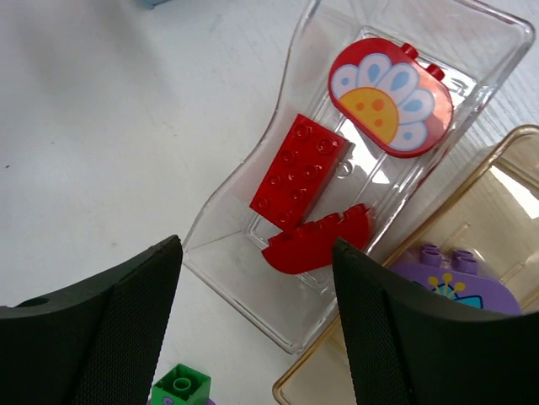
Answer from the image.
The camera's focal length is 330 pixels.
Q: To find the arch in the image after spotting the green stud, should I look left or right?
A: right
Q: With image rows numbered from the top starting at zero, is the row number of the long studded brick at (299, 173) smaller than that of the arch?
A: yes
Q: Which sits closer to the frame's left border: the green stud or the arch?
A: the green stud
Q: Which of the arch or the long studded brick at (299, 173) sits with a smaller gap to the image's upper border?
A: the long studded brick
